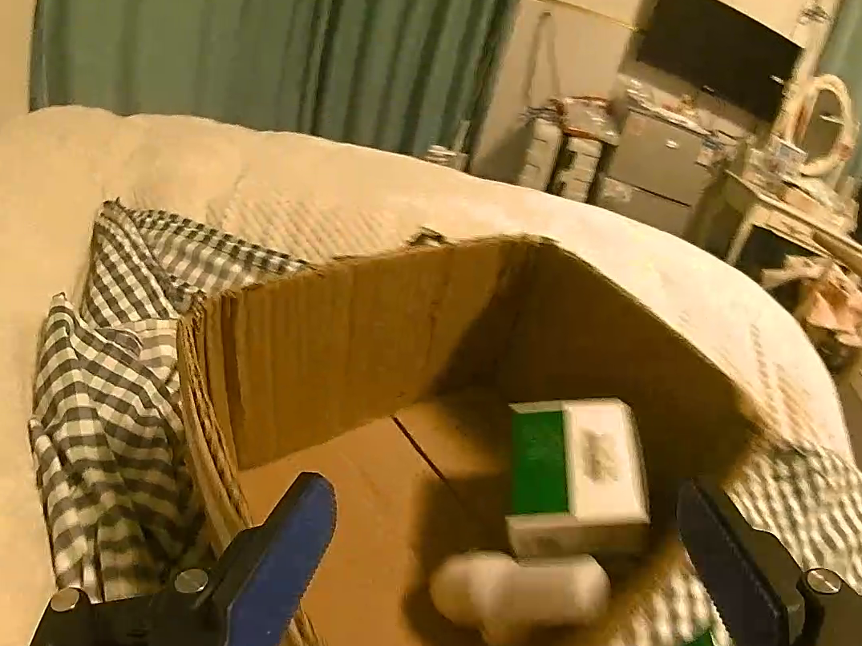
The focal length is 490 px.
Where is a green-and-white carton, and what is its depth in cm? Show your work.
Location: (575, 454)
Opposite edges: (512, 480), (643, 475)
Apparent size = √((643 − 512)² + (480 − 475)²) = 131 px
Real size ≈ 7.6 cm
Distance from the camera = focal length × real size ÷ apparent size = 490 × 7.6 ÷ 131 = 28.4 cm
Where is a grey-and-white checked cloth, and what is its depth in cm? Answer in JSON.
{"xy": [121, 508], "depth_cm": 20.2}
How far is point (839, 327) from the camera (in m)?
1.464
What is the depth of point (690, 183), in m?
1.849
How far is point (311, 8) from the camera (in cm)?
175.4
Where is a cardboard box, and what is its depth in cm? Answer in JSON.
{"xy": [374, 374], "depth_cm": 34.0}
